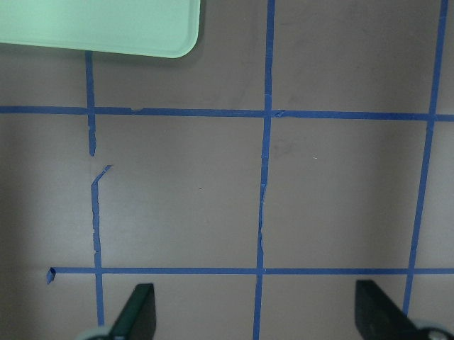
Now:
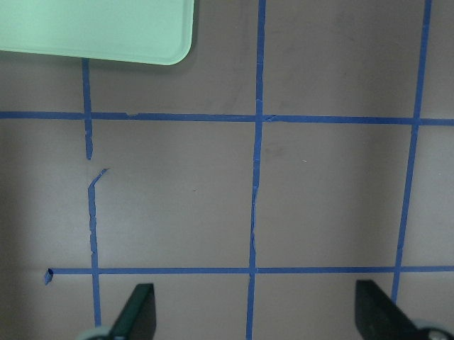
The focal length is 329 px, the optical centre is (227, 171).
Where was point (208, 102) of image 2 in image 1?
[215, 97]
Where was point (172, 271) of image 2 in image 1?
[177, 271]
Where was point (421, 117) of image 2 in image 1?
[436, 113]
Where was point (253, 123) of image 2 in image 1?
[262, 119]
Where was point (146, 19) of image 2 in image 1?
[151, 10]
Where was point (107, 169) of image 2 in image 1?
[111, 166]
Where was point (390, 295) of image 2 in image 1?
[401, 297]
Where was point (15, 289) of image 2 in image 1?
[16, 288]
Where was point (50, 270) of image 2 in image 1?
[52, 269]
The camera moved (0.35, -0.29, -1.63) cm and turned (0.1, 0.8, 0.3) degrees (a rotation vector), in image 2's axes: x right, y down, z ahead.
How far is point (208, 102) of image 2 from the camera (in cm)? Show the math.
Match in image 1: (215, 97)
Lens distortion: small
Corrected for the turn = (215, 97) rotated by (-0.1, -0.8, -0.3) degrees = (210, 98)
Shift in y = 98 - 102 = -4 px, too small to triangulate
Depth by eye ≈ 47.4 cm
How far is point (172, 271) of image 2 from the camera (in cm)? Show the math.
Match in image 1: (177, 271)
Lens distortion: small
Corrected for the turn = (177, 271) rotated by (-0.1, -0.8, -0.3) degrees = (173, 272)
Shift in x = 173 - 172 = 1 px, too small to triangulate
Depth by eye ≈ 51.3 cm
